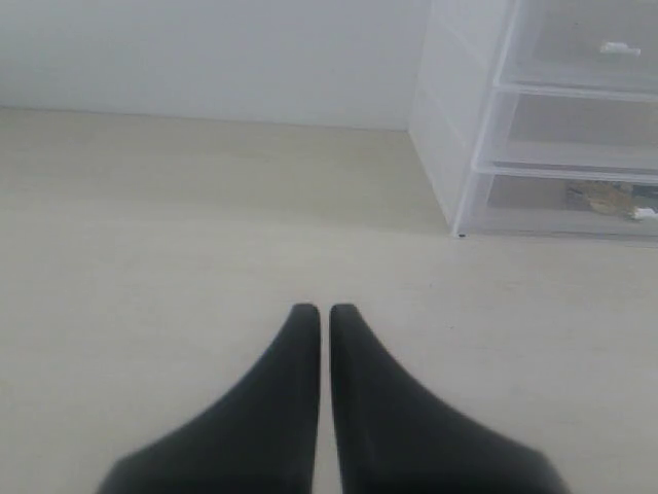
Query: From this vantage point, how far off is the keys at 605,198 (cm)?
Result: 47.9
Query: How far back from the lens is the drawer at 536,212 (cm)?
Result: 48.7
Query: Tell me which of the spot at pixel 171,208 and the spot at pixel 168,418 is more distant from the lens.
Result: spot at pixel 171,208
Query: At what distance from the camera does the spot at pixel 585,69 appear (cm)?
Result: 40.8
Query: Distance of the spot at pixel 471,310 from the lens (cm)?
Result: 40.6
